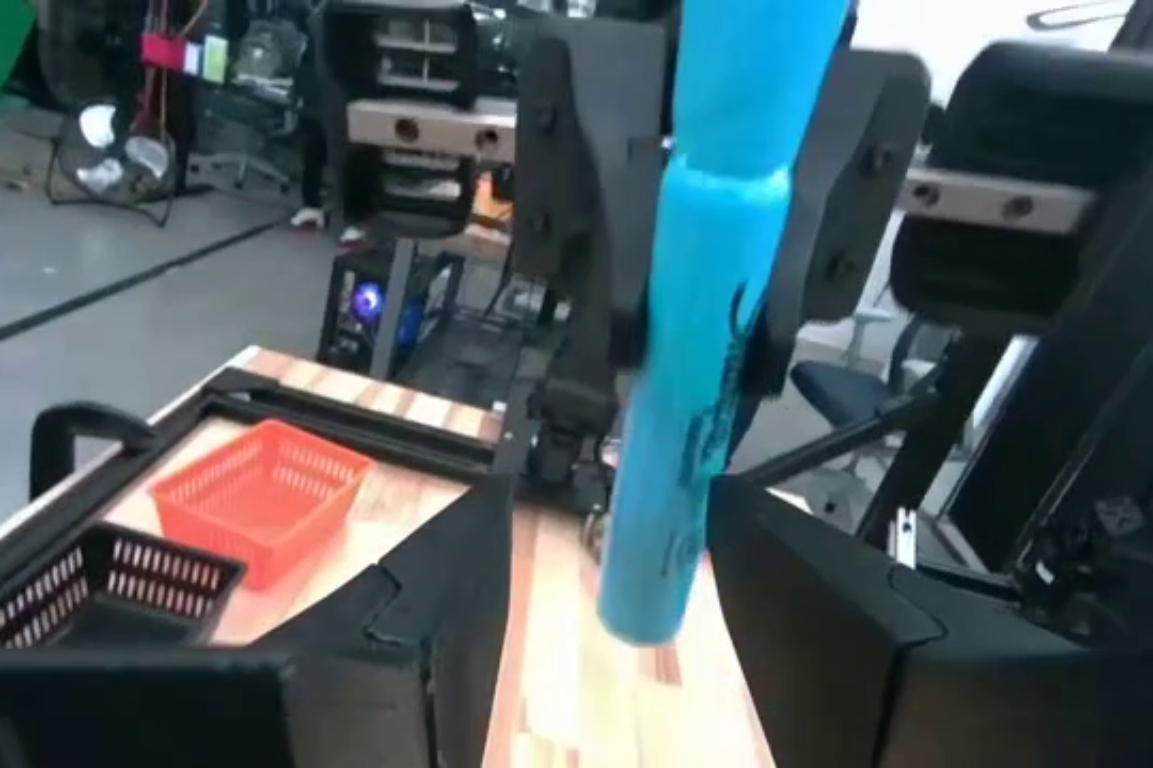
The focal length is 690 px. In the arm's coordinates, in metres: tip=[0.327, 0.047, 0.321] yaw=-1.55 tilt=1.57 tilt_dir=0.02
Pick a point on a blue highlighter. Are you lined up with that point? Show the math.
Blue highlighter: at (754, 45)
Going straight down, the gripper lands at: (617, 511)
Gap right in the image ≈ -0.001 m
Gap up in the image ≈ -0.008 m (measured in the arm's xy plane; from this camera angle, the point appears above the landing spot)
Image right, in the arm's axes = (cos(yaw), sin(yaw)) = (cos(-1.55), sin(-1.55)) = (0.021, -1.000)
Image up, in the arm's axes = (-sin(yaw), cos(yaw)) = (1.000, 0.021)
Move = gap right × image right + gap up × image up = -0.001 × (0.021, -1.000) + (-0.008) × (1.000, 0.021) = (-0.008, 0.001) m
New position = tip + move = (0.327, 0.047) + (-0.008, 0.001) = (0.319, 0.048) m
Distance to move = √((-0.008)² + 0.001²) = 0.008 m
Lined up (within 0.02 m)? 0.008 < 0.02, so yes
